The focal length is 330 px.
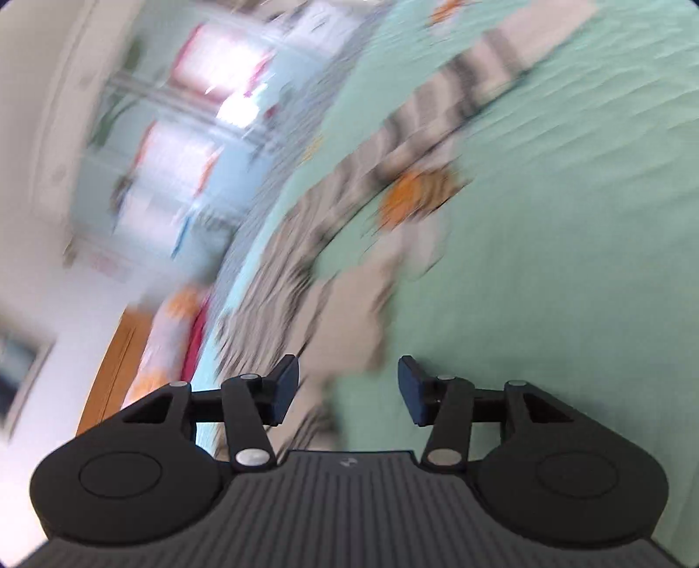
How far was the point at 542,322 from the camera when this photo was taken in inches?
4.14

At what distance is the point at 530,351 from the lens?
10.5cm

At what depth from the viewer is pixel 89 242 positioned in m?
2.098

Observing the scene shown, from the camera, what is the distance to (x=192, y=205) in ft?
7.451

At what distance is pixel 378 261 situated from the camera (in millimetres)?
229

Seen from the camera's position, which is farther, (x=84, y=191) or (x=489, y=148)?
(x=84, y=191)

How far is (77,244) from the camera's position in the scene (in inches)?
78.48

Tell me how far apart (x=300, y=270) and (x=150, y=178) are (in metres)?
2.397

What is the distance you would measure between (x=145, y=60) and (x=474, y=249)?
259.8cm

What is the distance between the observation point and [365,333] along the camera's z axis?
0.676 feet

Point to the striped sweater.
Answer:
(278, 279)

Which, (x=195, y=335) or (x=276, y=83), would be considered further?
(x=276, y=83)

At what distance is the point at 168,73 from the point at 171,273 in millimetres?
1647

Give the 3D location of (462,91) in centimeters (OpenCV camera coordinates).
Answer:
(8.0, -14.0, 19.5)

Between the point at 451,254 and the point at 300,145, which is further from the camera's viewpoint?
the point at 300,145

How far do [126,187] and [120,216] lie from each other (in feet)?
0.845

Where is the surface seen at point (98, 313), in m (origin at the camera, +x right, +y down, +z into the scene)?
(-1.747, 0.192, 1.739)

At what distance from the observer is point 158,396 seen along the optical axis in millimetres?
74

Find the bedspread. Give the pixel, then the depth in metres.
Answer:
[568, 261], 0.102 metres
